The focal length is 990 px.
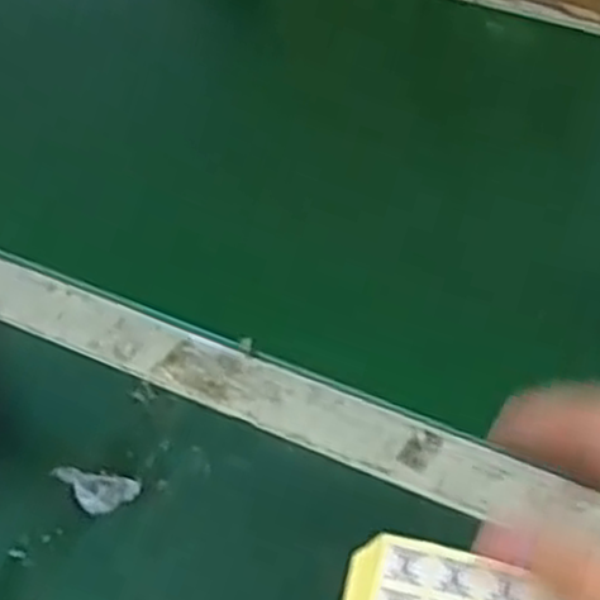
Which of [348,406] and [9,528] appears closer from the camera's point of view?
[9,528]

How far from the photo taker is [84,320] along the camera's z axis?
54.9cm

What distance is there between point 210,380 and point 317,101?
375 mm

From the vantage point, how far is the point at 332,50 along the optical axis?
0.833 m

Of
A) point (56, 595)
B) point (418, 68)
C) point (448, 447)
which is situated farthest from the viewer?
point (418, 68)

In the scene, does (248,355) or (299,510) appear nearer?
(299,510)

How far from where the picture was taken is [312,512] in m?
0.472

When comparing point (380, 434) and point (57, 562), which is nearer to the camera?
point (57, 562)

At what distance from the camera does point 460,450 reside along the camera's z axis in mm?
498

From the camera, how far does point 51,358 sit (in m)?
0.536

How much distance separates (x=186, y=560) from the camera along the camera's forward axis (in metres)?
0.458

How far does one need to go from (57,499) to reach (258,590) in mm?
106

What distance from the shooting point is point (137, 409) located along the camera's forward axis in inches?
20.08

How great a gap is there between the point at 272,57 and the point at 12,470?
0.478 m

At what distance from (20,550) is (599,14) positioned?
1.868 ft

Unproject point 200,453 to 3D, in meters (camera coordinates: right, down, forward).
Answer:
(-0.049, 0.076, 0.492)

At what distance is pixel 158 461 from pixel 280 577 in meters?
0.085

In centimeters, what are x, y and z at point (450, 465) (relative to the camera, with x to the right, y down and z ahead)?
(7.3, 8.1, 49.0)

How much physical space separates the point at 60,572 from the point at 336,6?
0.550 metres

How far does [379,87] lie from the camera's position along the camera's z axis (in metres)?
0.822

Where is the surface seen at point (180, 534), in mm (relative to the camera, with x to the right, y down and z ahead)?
(-56, 110, 465)

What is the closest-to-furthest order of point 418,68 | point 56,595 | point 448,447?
point 56,595 → point 448,447 → point 418,68

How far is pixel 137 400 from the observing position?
514 millimetres
